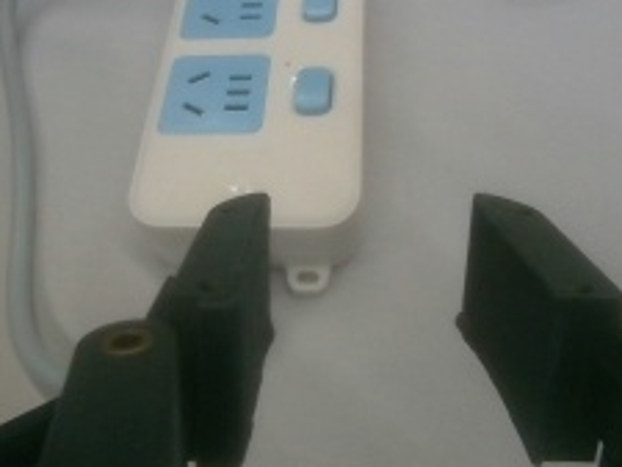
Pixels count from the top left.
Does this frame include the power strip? yes
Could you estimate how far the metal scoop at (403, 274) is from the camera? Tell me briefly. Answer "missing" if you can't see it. missing
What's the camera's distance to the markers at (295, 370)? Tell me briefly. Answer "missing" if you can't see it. missing
